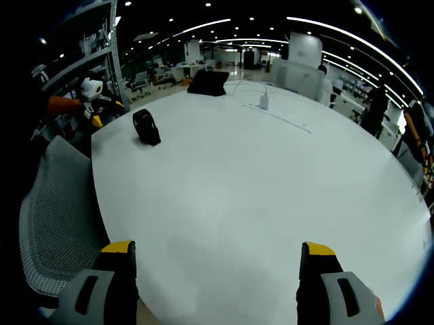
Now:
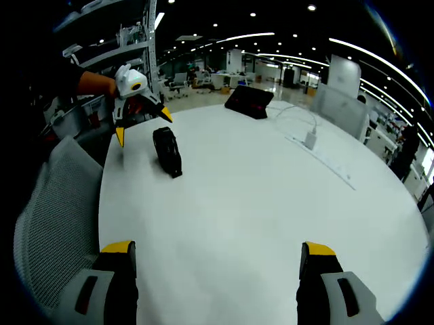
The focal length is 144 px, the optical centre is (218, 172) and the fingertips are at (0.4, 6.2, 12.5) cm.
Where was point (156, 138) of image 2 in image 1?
[136, 118]
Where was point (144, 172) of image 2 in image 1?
[129, 149]
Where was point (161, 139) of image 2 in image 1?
[140, 117]
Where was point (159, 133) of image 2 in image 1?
[138, 114]
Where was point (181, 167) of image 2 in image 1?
[159, 137]
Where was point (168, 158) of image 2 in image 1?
[147, 132]
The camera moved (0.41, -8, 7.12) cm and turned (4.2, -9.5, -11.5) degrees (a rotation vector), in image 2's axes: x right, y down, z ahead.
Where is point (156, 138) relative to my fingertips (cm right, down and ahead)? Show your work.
Match in image 1: (136, 118)
Lens distortion: too large to triangulate
Depth ≈ 28.8 cm
Right of the camera ≈ -13.5 cm
Down from the camera ≈ -7.5 cm
From the fingertips = (right, down, depth) - fingertips = (-13.5, -7.5, 28.8) - (0.4, 6.2, 12.5) = (-13.9, -13.7, 16.3) cm
Is that point where the fingertips would close? no
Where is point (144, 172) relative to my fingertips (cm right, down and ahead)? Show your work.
Match in image 1: (129, 149)
Lens distortion: too large to triangulate
Depth ≈ 30.8 cm
Right of the camera ≈ -17.4 cm
Down from the camera ≈ 0.1 cm
From the fingertips = (right, down, depth) - fingertips = (-17.4, 0.1, 30.8) - (0.4, 6.2, 12.5) = (-17.8, -6.1, 18.3) cm
Is that point where the fingertips would close? no
